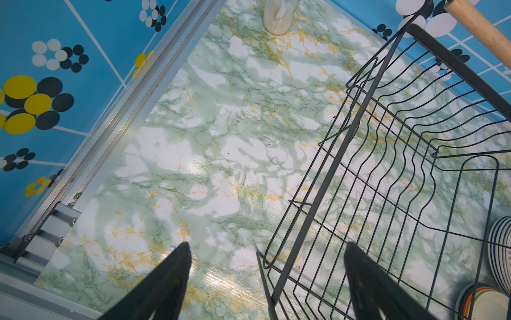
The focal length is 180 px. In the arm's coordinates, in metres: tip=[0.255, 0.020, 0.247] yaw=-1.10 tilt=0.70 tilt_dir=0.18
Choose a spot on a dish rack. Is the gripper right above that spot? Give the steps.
Dish rack: at (402, 189)
Going straight down, the gripper lands at: (232, 207)
Error right in the image: about 0.373 m
Error up in the image: about 0.025 m
Image right, in the arm's axes = (cos(yaw), sin(yaw)) = (cos(-1.10), sin(-1.10)) = (0.454, -0.891)
Image up, in the arm's axes = (-sin(yaw), cos(yaw)) = (0.891, 0.454)
Move = error right * image right + error up * image up = 0.373 * (0.454, -0.891) + 0.025 * (0.891, 0.454) = (0.192, -0.321) m
New position = tip + move = (0.255, 0.020) + (0.192, -0.321) = (0.447, -0.301) m
Length of the move = sqrt(0.192^2 + (-0.321)^2) = 0.374 m
Lined up (within 0.02 m)? 0.374 >= 0.02, so no
